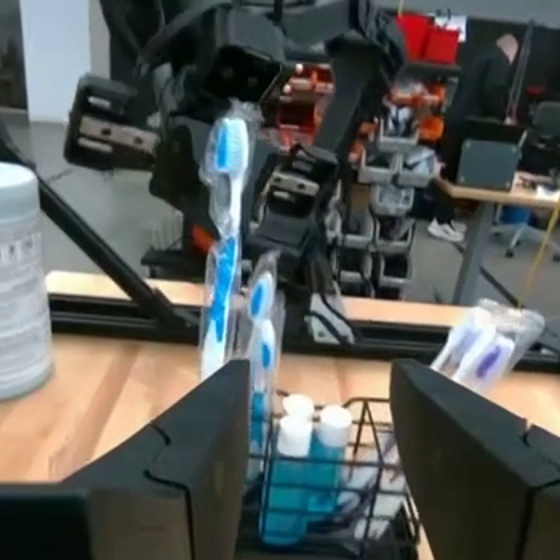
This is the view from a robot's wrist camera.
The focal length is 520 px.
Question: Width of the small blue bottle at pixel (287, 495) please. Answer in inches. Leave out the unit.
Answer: 1.1

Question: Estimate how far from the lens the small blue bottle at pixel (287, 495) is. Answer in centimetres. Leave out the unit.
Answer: 34.2

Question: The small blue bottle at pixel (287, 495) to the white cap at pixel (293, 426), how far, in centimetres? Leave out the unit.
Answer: 4.5

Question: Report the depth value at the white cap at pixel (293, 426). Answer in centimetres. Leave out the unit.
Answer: 35.4

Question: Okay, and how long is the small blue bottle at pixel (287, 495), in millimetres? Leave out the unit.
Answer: 89

